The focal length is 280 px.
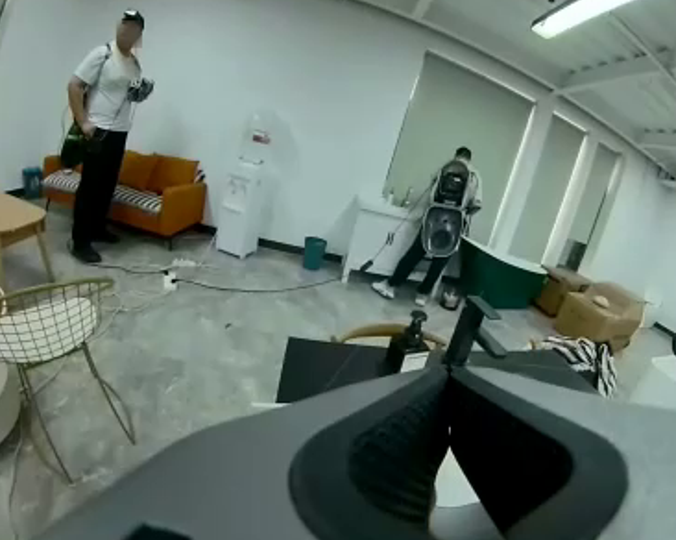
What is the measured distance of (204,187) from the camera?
9.038 feet

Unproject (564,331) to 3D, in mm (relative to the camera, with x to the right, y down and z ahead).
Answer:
(2275, 743, 2246)

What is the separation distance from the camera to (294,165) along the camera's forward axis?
273.1 cm

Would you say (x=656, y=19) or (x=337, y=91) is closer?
(x=656, y=19)

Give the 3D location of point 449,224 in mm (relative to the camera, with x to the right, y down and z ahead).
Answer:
(901, -369, 2135)

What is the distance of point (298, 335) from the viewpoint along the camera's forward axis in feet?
6.101

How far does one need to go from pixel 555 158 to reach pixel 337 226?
2.935m

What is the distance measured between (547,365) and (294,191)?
2641 mm

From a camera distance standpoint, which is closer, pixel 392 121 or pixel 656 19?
pixel 656 19

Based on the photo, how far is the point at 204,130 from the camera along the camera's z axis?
2613mm

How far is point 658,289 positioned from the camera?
268.4cm

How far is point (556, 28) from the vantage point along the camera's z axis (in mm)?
1069

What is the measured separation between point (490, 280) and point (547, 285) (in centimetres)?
97.8

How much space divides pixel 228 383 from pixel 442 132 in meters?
2.866

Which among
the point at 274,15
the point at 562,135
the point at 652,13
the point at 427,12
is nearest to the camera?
the point at 652,13

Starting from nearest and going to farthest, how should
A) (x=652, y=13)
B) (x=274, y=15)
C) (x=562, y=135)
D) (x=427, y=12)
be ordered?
(x=652, y=13), (x=427, y=12), (x=274, y=15), (x=562, y=135)

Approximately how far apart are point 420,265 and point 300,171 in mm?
1521

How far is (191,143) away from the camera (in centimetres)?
266.0

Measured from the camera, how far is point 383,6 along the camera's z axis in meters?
1.972

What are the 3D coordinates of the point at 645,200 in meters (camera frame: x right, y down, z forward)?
(4.867, -1.034, 2.581)

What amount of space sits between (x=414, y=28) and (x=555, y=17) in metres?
1.569

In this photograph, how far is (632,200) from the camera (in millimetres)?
2605
